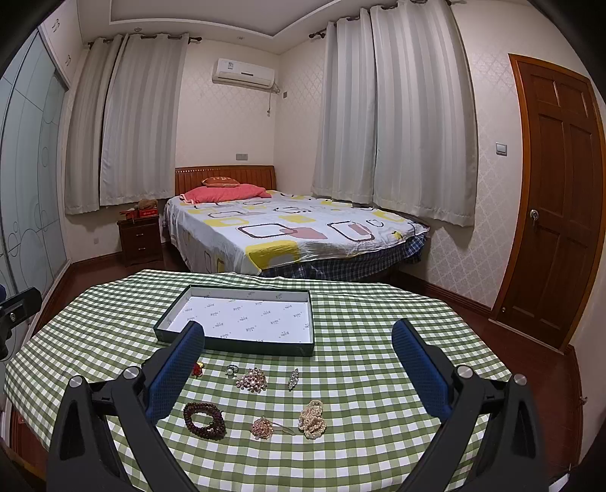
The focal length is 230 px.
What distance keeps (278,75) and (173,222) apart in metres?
2.487

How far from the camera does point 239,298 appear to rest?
0.586m

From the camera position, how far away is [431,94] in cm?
116.0

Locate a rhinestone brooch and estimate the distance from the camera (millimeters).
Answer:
[252,380], 330 millimeters

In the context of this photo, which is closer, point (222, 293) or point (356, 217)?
point (222, 293)

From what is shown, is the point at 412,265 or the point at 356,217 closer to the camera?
the point at 356,217

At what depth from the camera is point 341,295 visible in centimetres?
66.0

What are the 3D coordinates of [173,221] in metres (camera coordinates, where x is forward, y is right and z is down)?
(1.844, -1.090, -0.340)

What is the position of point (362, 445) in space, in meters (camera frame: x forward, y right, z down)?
(0.226, 0.089, 0.248)

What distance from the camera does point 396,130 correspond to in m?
1.497

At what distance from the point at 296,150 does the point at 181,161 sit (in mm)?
1383

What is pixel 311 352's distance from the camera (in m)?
0.398

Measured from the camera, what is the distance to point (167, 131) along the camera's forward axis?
6.359ft

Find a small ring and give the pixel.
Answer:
(231, 370)

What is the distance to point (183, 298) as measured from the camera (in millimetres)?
535

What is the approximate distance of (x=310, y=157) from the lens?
246.6cm

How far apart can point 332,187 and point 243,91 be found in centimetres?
181.3

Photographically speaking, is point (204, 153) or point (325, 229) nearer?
point (325, 229)

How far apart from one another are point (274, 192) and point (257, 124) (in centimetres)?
99.9
